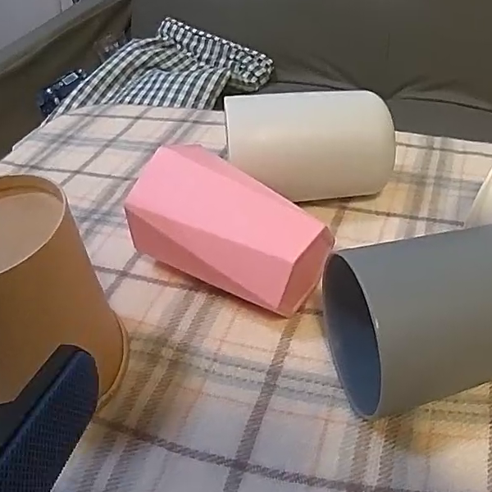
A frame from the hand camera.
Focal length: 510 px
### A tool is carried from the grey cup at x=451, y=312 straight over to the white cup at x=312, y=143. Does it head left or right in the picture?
Left.

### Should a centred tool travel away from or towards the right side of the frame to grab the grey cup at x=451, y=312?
Towards.

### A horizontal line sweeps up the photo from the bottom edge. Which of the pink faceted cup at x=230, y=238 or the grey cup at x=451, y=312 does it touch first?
The grey cup.

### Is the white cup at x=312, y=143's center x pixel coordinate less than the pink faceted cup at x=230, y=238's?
No.

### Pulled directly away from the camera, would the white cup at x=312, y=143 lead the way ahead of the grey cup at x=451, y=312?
Yes.

